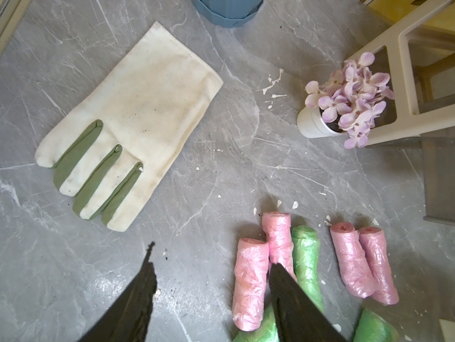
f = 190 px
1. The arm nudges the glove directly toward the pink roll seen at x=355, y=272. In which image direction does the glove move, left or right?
right
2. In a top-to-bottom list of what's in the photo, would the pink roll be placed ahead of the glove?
no
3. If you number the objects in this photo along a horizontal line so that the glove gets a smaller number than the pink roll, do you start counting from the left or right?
left
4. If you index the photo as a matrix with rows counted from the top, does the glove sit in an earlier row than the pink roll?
yes
